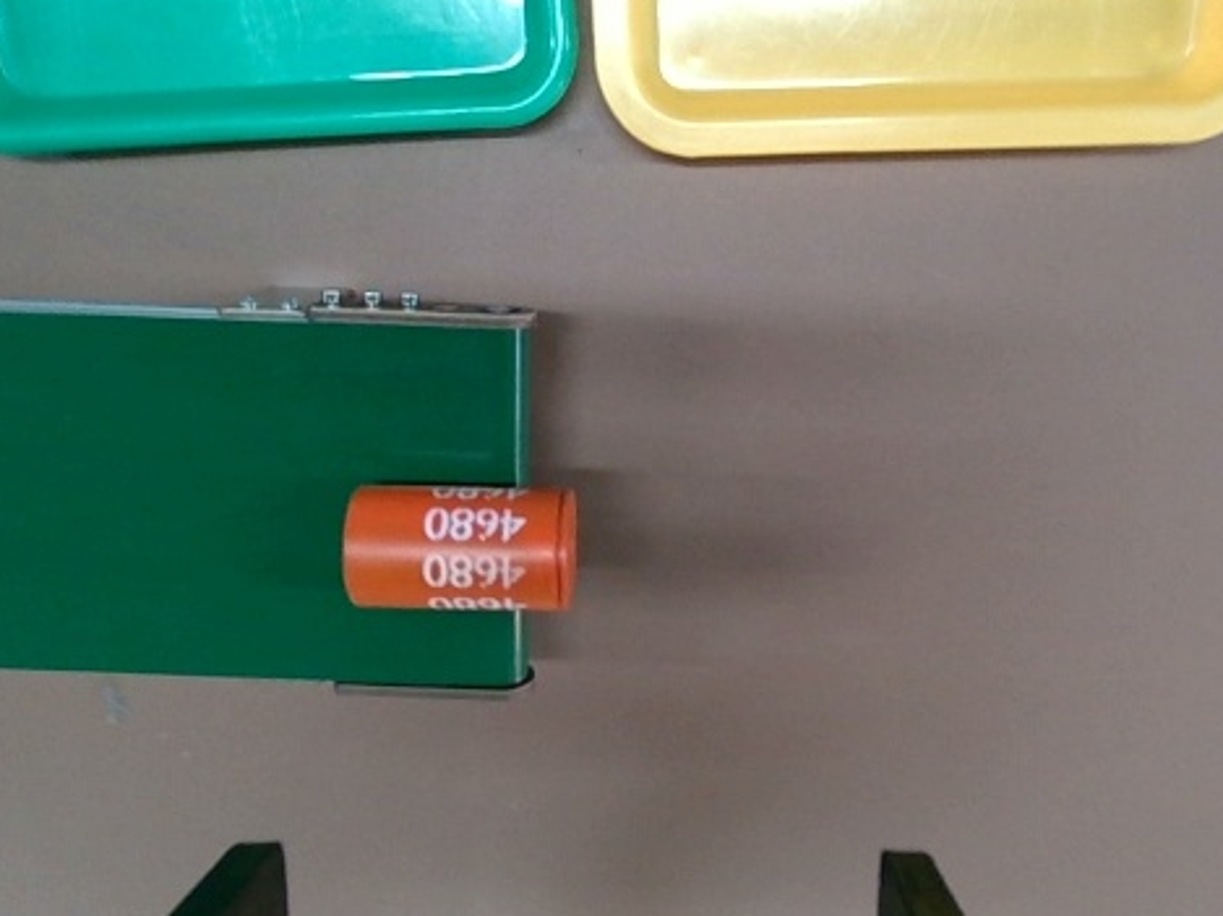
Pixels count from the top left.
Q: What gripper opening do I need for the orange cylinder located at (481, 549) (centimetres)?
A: 4.5cm
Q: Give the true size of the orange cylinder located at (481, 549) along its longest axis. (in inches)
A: 3.4in
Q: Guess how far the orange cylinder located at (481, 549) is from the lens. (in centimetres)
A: 37.0cm
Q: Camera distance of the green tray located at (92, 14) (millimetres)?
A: 395mm
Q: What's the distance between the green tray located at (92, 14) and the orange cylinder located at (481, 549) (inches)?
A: 10.4in
